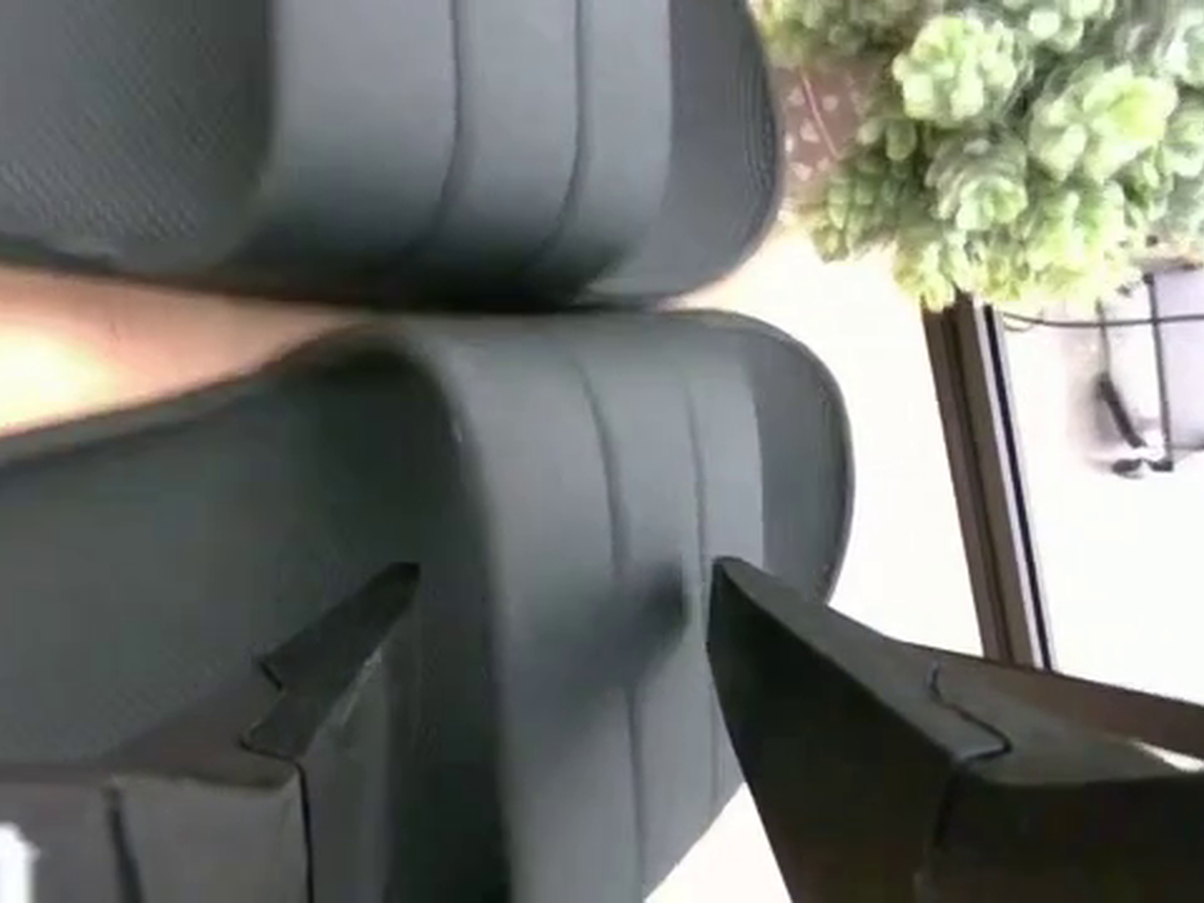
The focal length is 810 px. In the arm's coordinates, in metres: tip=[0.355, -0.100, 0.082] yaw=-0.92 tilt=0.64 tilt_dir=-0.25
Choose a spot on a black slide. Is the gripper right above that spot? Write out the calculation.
Black slide: pixel (56, 613)
Where the gripper would land: (562, 592)
Gap right in the picture ≈ -0.060 m
Gap up in the picture ≈ -0.001 m
Picture right, in the arm's axes = (cos(yaw), sin(yaw)) = (cos(-0.92), sin(-0.92)) = (0.606, -0.796)
Picture up, in the arm's axes = (-sin(yaw), cos(yaw)) = (0.796, 0.606)
Move = gap right × picture right + gap up × picture up = -0.060 × (0.606, -0.796) + (-0.001) × (0.796, 0.606) = (-0.037, 0.047) m
Target = tip + move = (0.355, -0.100) + (-0.037, 0.047) = (0.318, -0.053) m
Length of the move = √((-0.037)² + 0.047²) = 0.060 m
Lined up (within 0.02 m)? 0.060 ≥ 0.02, so no
